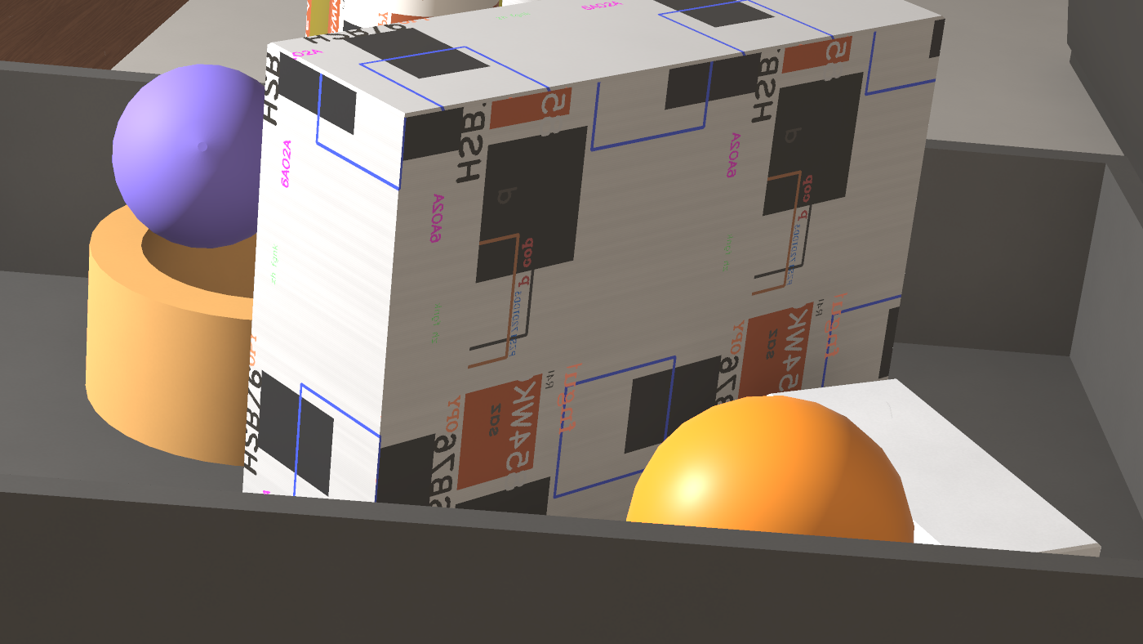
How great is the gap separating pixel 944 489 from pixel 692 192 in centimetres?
10.9

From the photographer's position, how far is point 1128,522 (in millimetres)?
847

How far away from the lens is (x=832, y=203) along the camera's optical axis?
0.82 m

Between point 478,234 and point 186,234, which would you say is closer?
point 478,234

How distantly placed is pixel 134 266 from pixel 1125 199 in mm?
321

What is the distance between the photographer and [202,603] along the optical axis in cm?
65.9

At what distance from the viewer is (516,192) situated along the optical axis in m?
0.73

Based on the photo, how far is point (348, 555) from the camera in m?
0.65

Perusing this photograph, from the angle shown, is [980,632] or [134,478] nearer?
[980,632]

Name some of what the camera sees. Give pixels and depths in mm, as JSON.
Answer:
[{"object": "ball", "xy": [193, 155], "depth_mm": 825}]

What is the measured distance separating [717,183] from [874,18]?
2.95 inches

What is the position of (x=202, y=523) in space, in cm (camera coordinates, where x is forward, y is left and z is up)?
(65.0, 8.7, -4.7)

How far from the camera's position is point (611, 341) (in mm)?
777

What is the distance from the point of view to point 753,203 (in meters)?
0.80

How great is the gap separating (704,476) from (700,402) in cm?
10.8

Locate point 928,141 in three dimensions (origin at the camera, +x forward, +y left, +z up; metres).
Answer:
(0.933, -0.121, 0.061)

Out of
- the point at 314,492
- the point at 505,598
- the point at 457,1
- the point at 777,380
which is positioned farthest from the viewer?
the point at 457,1

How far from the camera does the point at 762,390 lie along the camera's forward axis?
829mm
